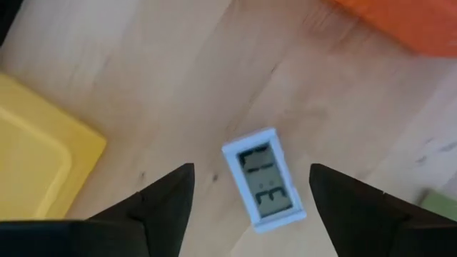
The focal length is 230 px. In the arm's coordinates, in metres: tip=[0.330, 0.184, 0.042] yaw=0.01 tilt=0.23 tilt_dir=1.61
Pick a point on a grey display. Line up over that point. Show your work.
Grey display: at (263, 179)
Spot straight below the gripper: (247, 155)
Offset right in the picture ≈ 0.011 m
Offset up in the picture ≈ -0.016 m
Picture right, in the arm's axes = (cos(yaw), sin(yaw)) = (cos(0.01), sin(0.01)) = (1.000, 0.010)
Picture up, in the arm's axes = (-sin(yaw), cos(yaw)) = (-0.010, 1.000)
Move = offset right · picture right + offset up · picture up = 0.011 · (1.000, 0.010) + (-0.016) · (-0.010, 1.000) = (0.011, -0.016) m
Goal = tip + move = (0.330, 0.184) + (0.011, -0.016) = (0.341, 0.168) m
Distance to move = √(0.011² + (-0.016)²) = 0.019 m
Lined up to begin with (within 0.02 m)? 0.019 < 0.02, so yes
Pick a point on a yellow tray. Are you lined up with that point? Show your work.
Yellow tray: at (36, 164)
Spot straight below the gripper: (247, 155)
Offset right in the picture ≈ -0.149 m
Offset up in the picture ≈ -0.010 m
Picture right, in the arm's axes = (cos(yaw), sin(yaw)) = (cos(0.01), sin(0.01)) = (1.000, 0.010)
Picture up, in the arm's axes = (-sin(yaw), cos(yaw)) = (-0.010, 1.000)
Move = offset right · picture right + offset up · picture up = -0.149 · (1.000, 0.010) + (-0.010) · (-0.010, 1.000) = (-0.149, -0.011) m
Goal = tip + move = (0.330, 0.184) + (-0.149, -0.011) = (0.181, 0.173) m
Distance to move = √((-0.149)² + (-0.011)²) = 0.149 m
Lined up (within 0.02 m)? 0.149 ≥ 0.02, so no
